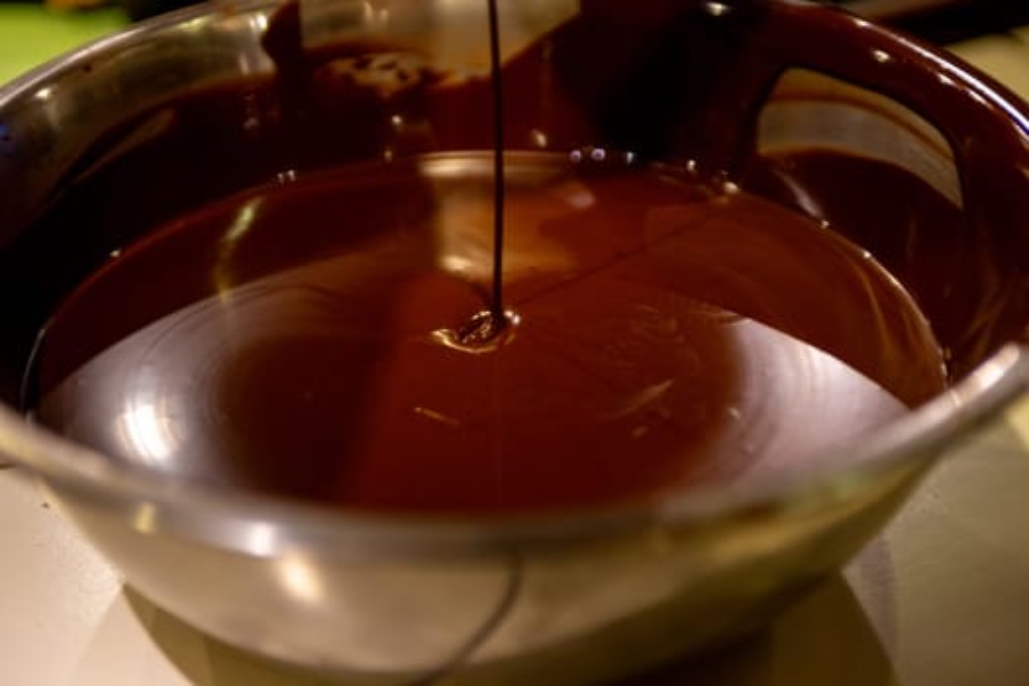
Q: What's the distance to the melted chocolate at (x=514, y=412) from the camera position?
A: 42.1cm
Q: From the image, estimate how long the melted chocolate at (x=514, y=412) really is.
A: 22.0cm
